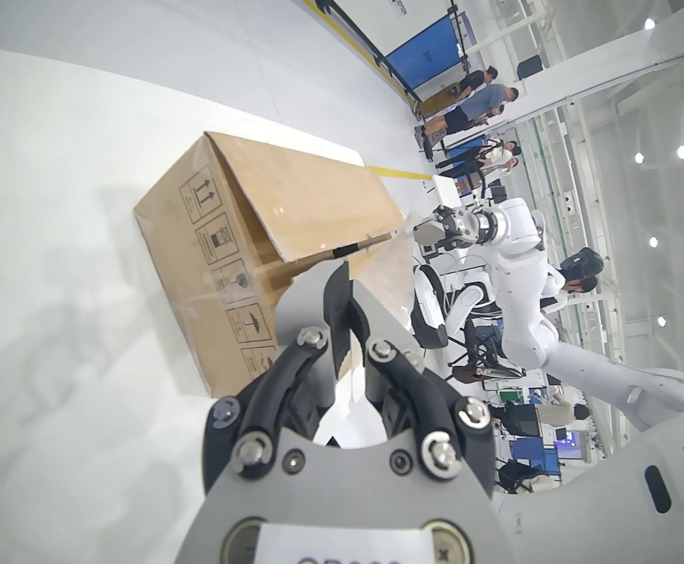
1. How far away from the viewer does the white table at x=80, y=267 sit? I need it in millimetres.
228
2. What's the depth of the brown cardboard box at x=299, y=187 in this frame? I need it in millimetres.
241
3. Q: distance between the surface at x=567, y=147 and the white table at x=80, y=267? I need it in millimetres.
6441
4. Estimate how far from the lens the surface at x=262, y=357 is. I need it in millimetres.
221
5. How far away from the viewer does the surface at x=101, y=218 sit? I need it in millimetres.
247
